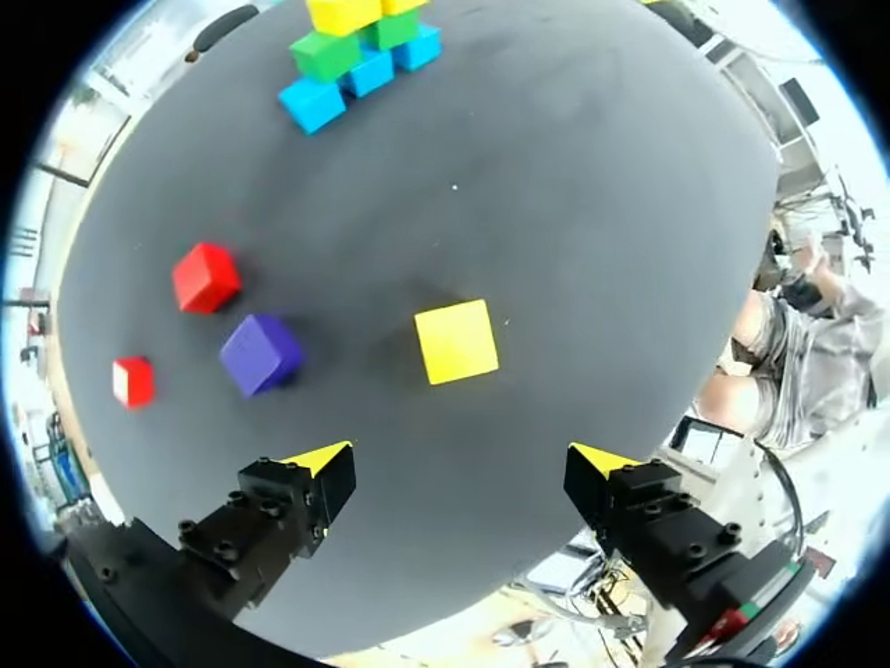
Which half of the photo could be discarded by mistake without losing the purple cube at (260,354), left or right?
Right.
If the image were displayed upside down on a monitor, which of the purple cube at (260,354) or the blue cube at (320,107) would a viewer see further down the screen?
The blue cube.
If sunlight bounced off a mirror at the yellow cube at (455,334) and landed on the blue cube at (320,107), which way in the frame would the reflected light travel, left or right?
Left.
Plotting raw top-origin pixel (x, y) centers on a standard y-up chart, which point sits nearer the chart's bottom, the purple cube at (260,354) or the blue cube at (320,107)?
The blue cube.
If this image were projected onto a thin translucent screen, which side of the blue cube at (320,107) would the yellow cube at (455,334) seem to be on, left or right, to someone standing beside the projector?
Right.
